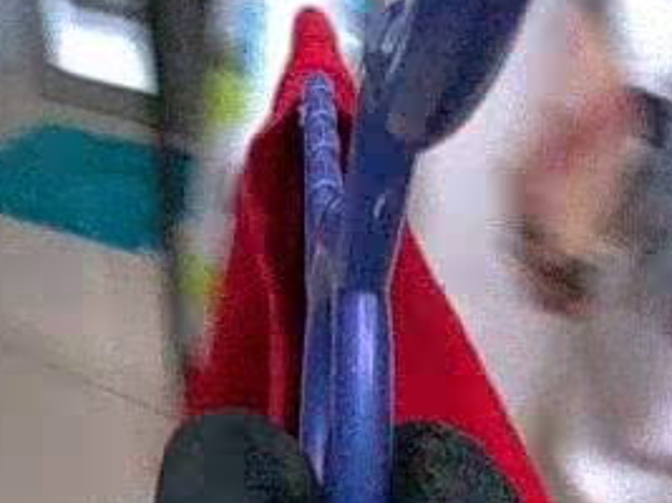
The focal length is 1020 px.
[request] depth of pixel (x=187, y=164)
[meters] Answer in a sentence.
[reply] Pixel (x=187, y=164) lies at roughly 0.849 m from the camera.
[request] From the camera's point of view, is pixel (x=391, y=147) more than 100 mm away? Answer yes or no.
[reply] no
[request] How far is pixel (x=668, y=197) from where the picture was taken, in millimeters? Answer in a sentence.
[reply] Along the camera's viewing axis, pixel (x=668, y=197) is 567 mm out.
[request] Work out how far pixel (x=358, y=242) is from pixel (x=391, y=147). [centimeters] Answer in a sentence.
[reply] Pixel (x=358, y=242) and pixel (x=391, y=147) sit about 1.3 cm from each other.
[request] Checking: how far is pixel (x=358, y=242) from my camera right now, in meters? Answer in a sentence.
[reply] Pixel (x=358, y=242) sits 0.084 m from the camera.
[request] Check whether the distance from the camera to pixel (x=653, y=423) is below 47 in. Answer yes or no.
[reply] yes
